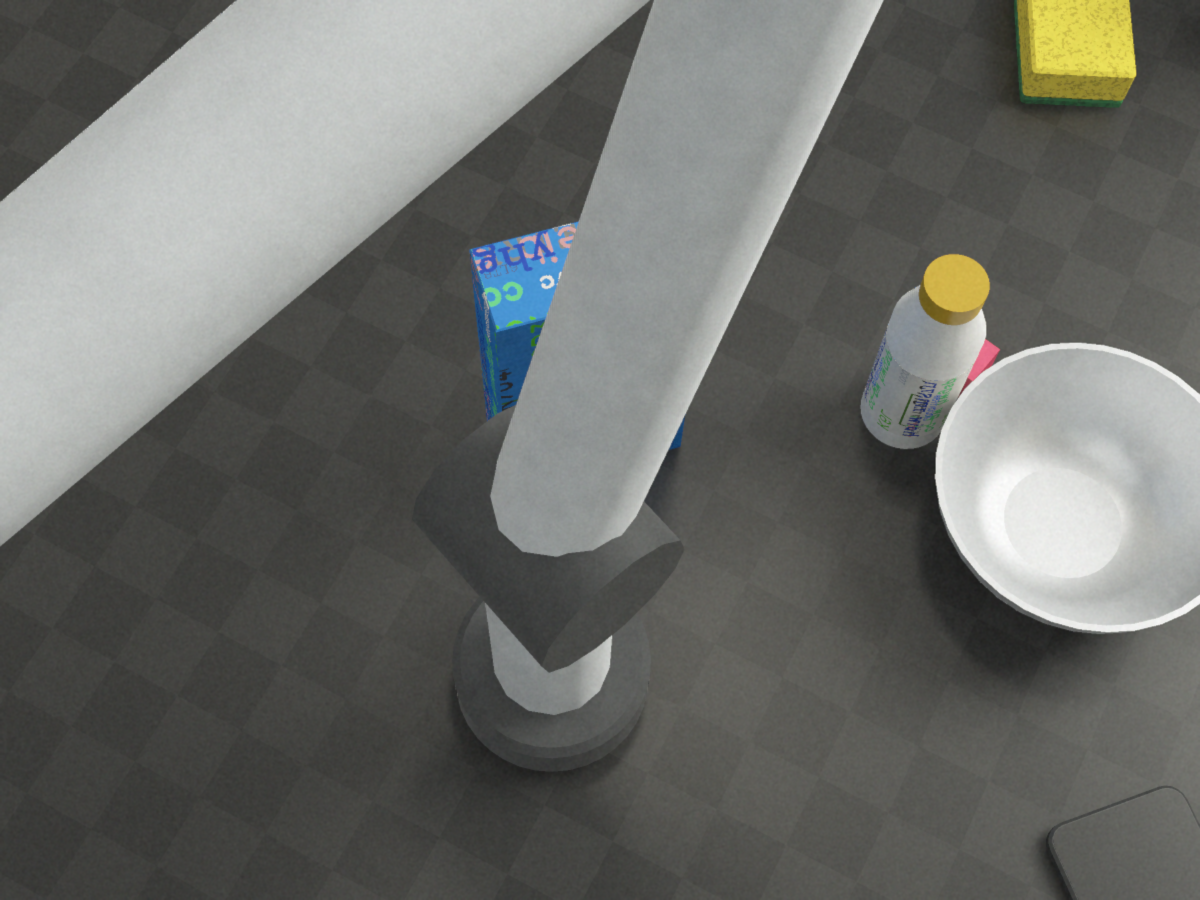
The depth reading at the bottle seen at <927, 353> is 811 mm.
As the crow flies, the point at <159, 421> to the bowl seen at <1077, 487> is 478 mm.
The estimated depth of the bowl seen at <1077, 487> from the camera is 891 mm.
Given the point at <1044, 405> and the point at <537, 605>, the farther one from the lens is the point at <1044, 405>.
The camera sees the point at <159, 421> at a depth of 901 mm.
